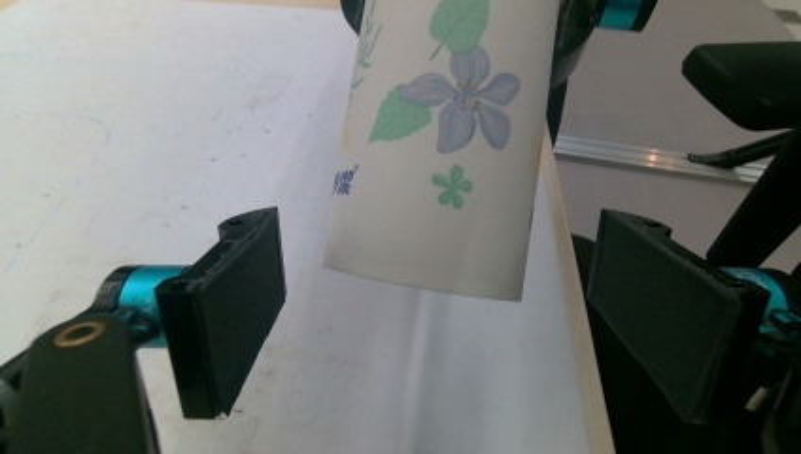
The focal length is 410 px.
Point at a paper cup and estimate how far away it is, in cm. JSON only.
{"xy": [435, 180], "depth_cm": 10.8}
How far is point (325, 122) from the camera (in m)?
0.303
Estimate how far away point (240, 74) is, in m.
0.339
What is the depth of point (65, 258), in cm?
22.4
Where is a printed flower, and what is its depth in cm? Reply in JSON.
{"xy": [475, 101], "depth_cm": 11.0}
